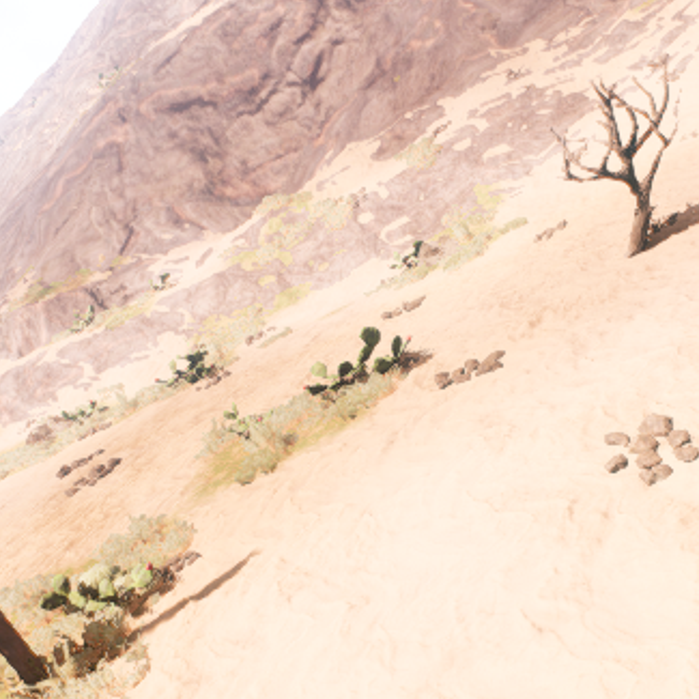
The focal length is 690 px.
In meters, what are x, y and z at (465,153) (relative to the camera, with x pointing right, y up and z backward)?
(3.02, 4.80, -17.62)

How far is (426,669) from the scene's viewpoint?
10.0 feet

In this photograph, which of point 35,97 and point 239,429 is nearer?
point 239,429

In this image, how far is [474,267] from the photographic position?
485 inches

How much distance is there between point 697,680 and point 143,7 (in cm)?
4338

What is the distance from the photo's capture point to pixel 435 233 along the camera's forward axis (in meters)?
16.3

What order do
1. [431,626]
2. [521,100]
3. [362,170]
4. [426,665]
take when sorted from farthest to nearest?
[362,170]
[521,100]
[431,626]
[426,665]

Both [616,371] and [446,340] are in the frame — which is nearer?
[616,371]

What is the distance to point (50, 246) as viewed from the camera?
26.6 meters

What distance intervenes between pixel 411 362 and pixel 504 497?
13.5 ft

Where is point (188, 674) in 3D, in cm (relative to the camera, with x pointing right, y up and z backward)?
(-94, -195, -406)

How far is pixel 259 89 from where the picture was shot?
87.0 feet

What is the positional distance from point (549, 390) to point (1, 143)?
47880 millimetres

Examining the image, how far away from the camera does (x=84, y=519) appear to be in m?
8.56

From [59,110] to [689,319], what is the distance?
3920cm

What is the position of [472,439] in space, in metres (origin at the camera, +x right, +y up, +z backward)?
(0.97, -0.72, -5.21)

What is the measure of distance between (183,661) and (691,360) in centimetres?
394

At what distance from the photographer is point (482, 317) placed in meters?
8.71

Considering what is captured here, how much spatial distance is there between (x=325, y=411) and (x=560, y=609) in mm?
5108

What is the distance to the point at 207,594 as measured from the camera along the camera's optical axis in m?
4.96

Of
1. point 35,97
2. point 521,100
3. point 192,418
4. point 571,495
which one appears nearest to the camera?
point 571,495

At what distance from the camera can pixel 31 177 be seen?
114 feet

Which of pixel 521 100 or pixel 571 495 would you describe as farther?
pixel 521 100
